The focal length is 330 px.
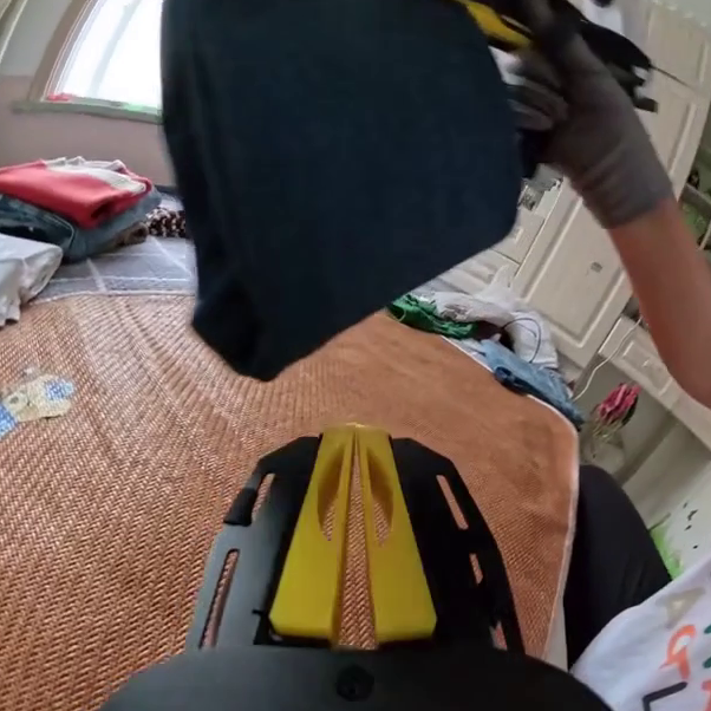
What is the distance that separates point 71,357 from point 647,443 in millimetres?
2771

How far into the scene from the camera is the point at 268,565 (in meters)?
0.065

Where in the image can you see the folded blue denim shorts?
(327, 111)

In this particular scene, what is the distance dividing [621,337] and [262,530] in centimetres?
192.3

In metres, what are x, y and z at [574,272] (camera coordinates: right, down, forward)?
(1.149, -0.493, 1.551)

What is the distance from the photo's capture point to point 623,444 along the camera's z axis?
1.797 meters

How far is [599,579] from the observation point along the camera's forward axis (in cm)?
40.2

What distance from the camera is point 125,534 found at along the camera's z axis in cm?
17.8

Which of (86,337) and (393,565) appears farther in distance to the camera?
(86,337)

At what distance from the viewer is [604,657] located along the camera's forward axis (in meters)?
0.267

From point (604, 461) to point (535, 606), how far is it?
2186 mm

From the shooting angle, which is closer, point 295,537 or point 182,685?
point 182,685

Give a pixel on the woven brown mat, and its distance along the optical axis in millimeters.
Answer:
(83,513), 174 millimeters

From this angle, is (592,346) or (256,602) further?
(592,346)

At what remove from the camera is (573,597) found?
0.423 meters

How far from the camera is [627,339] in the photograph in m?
1.377

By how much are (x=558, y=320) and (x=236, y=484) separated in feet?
6.009

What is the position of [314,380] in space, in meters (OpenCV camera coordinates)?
(-0.061, 0.037, 0.496)

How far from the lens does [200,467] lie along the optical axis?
26.4 cm
